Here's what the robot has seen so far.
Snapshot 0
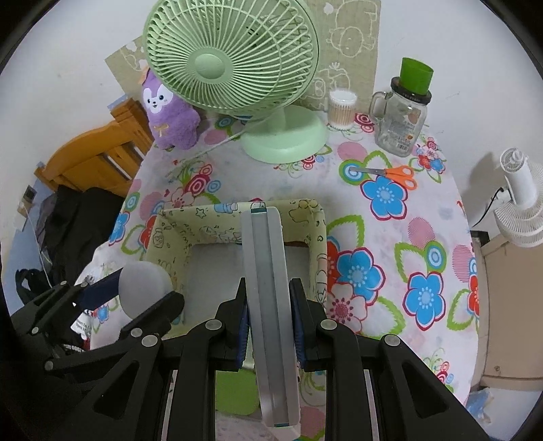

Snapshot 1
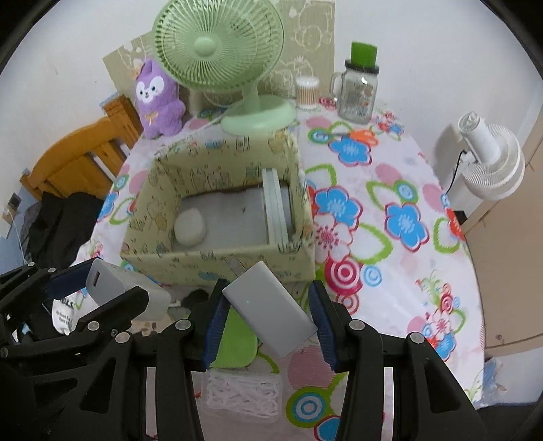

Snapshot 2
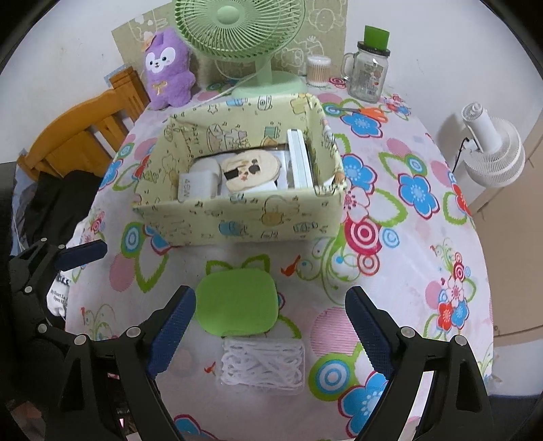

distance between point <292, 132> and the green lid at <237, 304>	226 mm.
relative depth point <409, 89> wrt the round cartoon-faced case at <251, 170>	160 mm.
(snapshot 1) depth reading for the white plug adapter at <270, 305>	96 mm.
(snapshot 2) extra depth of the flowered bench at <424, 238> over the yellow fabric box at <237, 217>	50 mm.
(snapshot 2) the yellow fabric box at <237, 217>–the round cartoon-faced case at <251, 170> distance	110 mm.
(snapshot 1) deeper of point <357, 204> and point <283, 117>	Point <283, 117>.
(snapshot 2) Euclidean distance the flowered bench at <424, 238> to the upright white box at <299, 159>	205 mm.
